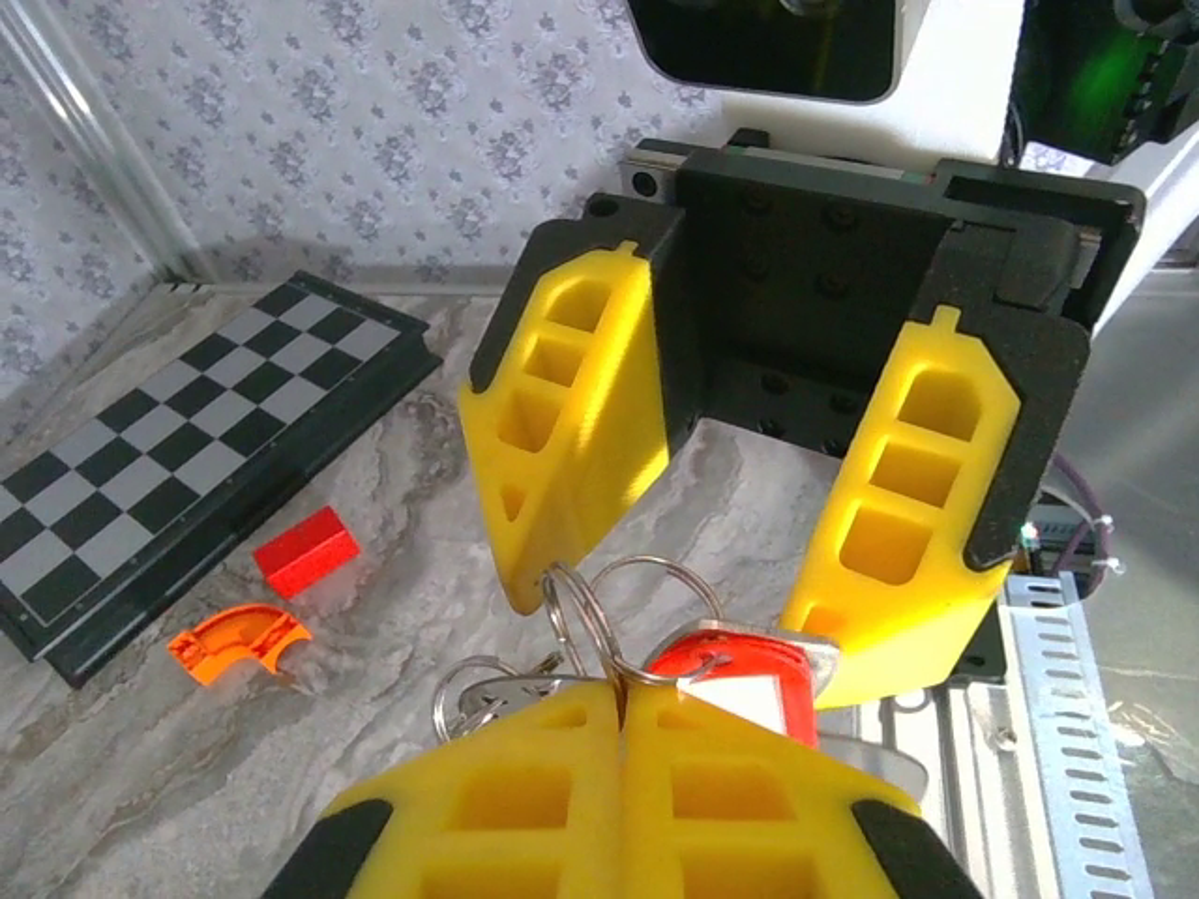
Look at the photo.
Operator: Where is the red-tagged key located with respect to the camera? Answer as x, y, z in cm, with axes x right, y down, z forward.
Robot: (1.9, 2.8, 8.9)
